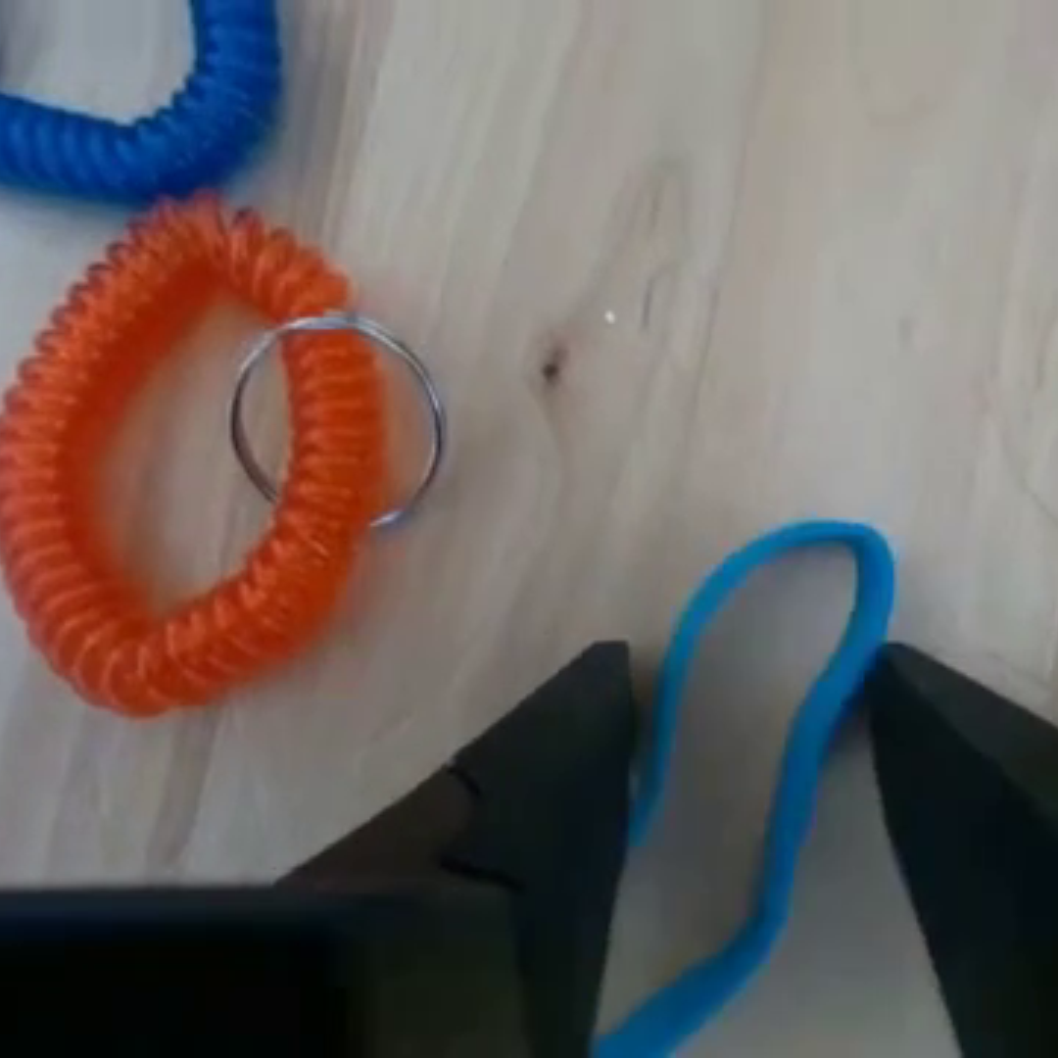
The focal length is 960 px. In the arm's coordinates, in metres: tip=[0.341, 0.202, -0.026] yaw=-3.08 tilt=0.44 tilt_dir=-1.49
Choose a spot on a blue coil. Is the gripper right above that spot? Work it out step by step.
Blue coil: pixel (60, 89)
Where the gripper would land: (764, 684)
Error right in the picture ≈ -0.074 m
Error up in the picture ≈ 0.062 m
Picture right, in the arm's axes = (cos(yaw), sin(yaw)) = (cos(-3.08), sin(-3.08)) = (-0.998, -0.062)
Picture up, in the arm's axes = (-sin(yaw), cos(yaw)) = (0.062, -0.998)
Move = error right × picture right + error up × picture up = -0.074 × (-0.998, -0.062) + 0.062 × (0.062, -0.998) = (0.078, -0.057) m
Goal = tip + move = (0.341, 0.202) + (0.078, -0.057) = (0.419, 0.145) m
Distance to move = √(0.078² + (-0.057)²) = 0.097 m
Lined up (within 0.02 m)? 0.097 ≥ 0.02, so no
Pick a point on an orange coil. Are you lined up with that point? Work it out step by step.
Orange coil: pixel (177, 456)
Where the gripper would land: (764, 684)
Error right in the picture ≈ -0.061 m
Error up in the picture ≈ 0.024 m
Picture right, in the arm's axes = (cos(yaw), sin(yaw)) = (cos(-3.08), sin(-3.08)) = (-0.998, -0.062)
Picture up, in the arm's axes = (-sin(yaw), cos(yaw)) = (0.062, -0.998)
Move = error right × picture right + error up × picture up = -0.061 × (-0.998, -0.062) + 0.024 × (0.062, -0.998) = (0.062, -0.020) m
Goal = tip + move = (0.341, 0.202) + (0.062, -0.020) = (0.403, 0.182) m
Distance to move = √(0.062² + (-0.020)²) = 0.065 m
Lined up (within 0.02 m)? 0.065 ≥ 0.02, so no
